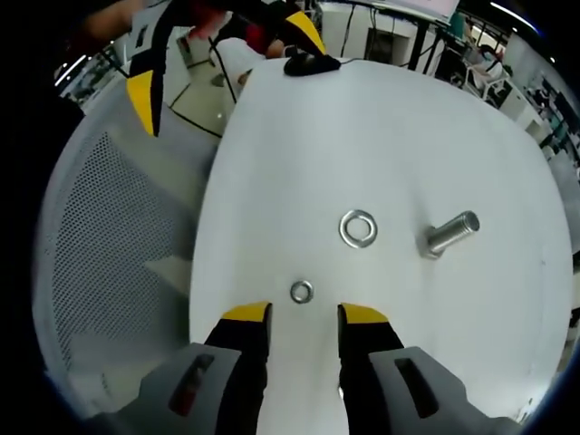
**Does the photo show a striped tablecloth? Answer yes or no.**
no

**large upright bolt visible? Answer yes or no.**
yes

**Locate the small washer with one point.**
(301, 292)

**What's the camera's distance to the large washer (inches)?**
approximately 6 in

